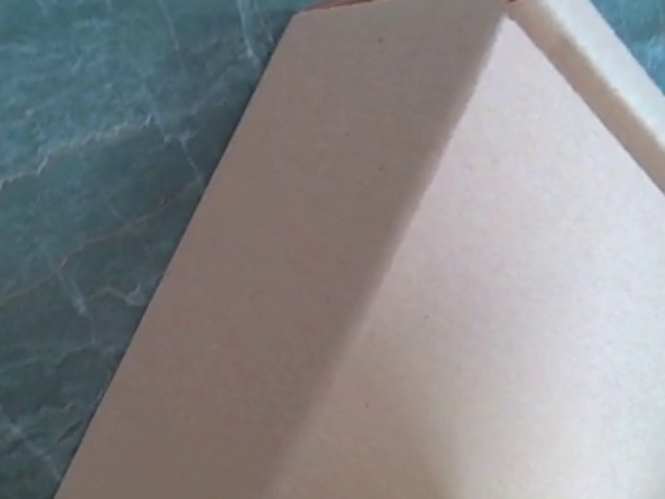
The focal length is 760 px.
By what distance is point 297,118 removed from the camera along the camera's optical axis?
0.321 ft

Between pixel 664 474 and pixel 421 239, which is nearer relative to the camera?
pixel 421 239

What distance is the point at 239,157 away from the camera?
10.4 centimetres

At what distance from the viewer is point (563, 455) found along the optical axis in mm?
101

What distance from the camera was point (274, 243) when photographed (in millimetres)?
89

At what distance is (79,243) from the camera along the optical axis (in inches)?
3.85

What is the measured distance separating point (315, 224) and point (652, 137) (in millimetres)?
43

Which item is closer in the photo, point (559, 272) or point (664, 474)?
point (559, 272)

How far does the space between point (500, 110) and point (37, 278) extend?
0.060 m

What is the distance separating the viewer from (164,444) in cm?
8.6

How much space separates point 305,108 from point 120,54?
0.99 inches

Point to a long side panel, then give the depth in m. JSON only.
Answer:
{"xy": [261, 328], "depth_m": 0.083}

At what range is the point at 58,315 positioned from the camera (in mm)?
97

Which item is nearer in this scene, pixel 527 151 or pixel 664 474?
pixel 527 151

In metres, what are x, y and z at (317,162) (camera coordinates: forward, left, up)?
(0.091, 0.002, 0.010)

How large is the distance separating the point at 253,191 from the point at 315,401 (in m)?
0.034

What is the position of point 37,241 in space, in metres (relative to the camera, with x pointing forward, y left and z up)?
(0.094, 0.038, 0.001)

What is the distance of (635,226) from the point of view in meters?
0.102
